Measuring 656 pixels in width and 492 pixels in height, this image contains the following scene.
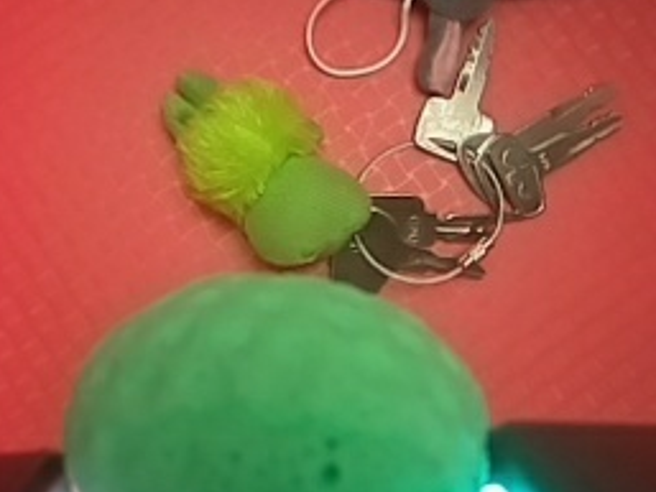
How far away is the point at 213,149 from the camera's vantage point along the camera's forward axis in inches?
10.22

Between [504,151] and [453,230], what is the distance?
3.3 cm

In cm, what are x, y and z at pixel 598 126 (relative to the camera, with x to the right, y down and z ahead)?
(9.5, -4.2, 30.2)

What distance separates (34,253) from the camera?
28.0cm

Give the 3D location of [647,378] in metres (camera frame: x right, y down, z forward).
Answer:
(0.110, 0.046, 0.300)

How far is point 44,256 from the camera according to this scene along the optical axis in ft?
0.918

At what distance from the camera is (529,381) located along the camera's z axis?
11.62 inches

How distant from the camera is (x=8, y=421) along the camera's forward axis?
276mm

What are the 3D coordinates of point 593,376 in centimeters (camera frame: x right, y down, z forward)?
(9.1, 4.5, 29.8)

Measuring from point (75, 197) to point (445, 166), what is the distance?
0.128 meters

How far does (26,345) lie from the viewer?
0.912 ft

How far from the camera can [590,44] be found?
30.6 centimetres

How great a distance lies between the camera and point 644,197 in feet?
0.996

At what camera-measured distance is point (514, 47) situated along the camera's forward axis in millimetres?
303
